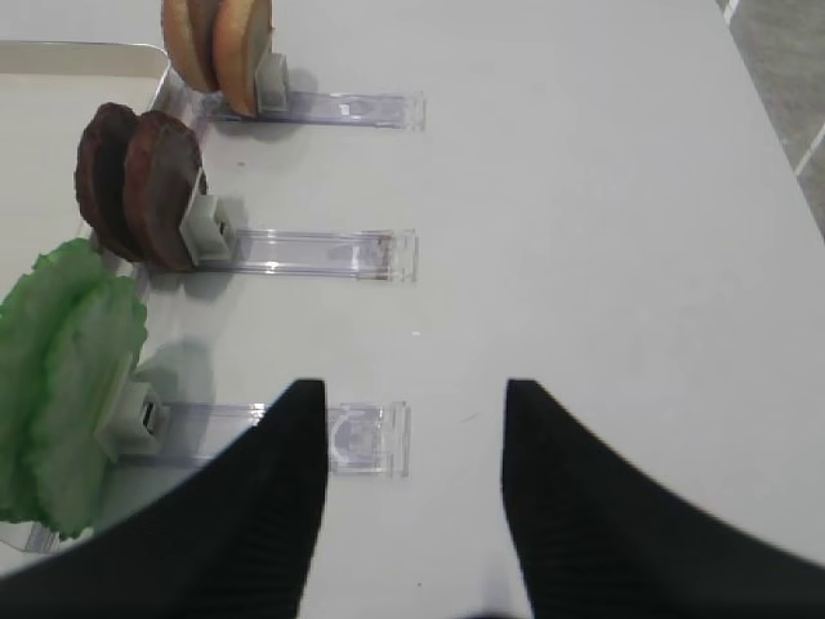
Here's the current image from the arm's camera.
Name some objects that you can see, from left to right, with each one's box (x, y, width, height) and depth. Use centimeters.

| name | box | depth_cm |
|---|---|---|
| white tray | [0, 41, 174, 510] | 50.5 |
| brown toy meat patty | [75, 103, 68, 159] | 33.2 |
| clear plastic rail | [117, 402, 293, 75] | 33.5 |
| brown toy meat patty | [124, 112, 77, 159] | 34.3 |
| toy burger bun | [161, 0, 61, 93] | 40.2 |
| clear plastic rail | [197, 230, 221, 52] | 41.0 |
| clear plastic rail | [200, 92, 225, 40] | 49.6 |
| toy burger bun | [213, 0, 59, 117] | 41.6 |

